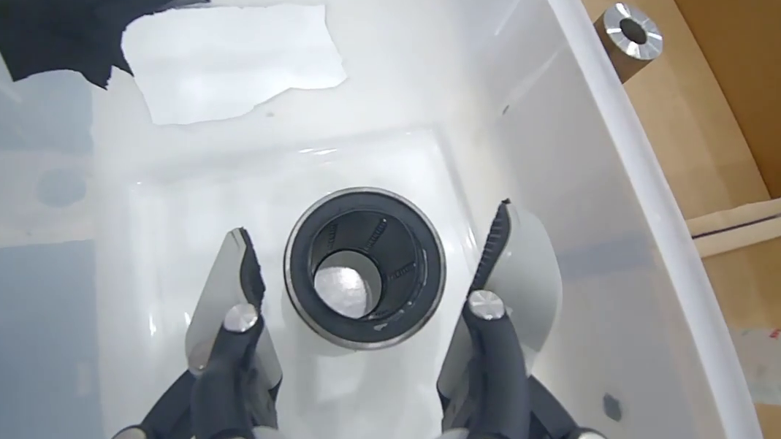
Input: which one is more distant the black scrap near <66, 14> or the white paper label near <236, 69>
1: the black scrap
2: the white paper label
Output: 2
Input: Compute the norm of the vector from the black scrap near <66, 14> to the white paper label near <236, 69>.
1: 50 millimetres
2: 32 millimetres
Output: 1
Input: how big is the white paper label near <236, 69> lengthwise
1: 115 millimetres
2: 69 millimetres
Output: 2
